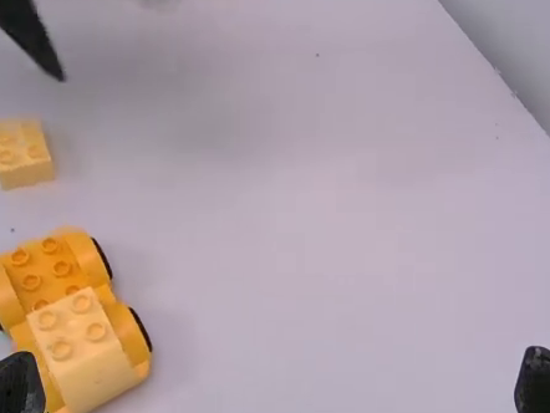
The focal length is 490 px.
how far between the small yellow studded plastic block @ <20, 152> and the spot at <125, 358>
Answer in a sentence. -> Taking depth into account, the small yellow studded plastic block @ <20, 152> and the spot at <125, 358> are 152 millimetres apart.
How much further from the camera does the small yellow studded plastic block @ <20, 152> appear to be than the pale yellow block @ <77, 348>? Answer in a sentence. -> Relative to the camera, the small yellow studded plastic block @ <20, 152> is deeper than the pale yellow block @ <77, 348> by 76 millimetres.
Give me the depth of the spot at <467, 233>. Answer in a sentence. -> The spot at <467, 233> is at a depth of 355 millimetres.
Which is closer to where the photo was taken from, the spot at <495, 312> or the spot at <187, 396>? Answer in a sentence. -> The nearer to the camera, of the spot at <495, 312> and the spot at <187, 396>, is the spot at <187, 396>.
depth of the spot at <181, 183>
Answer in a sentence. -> The spot at <181, 183> appears at a camera distance of 331 millimetres.
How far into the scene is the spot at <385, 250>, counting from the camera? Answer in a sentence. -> Along the camera's viewing axis, the spot at <385, 250> is 333 millimetres out.
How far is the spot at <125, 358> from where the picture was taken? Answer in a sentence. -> From the look of it, the spot at <125, 358> is 230 millimetres from the camera.
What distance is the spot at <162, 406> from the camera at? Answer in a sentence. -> The camera sees the spot at <162, 406> at a depth of 253 millimetres.
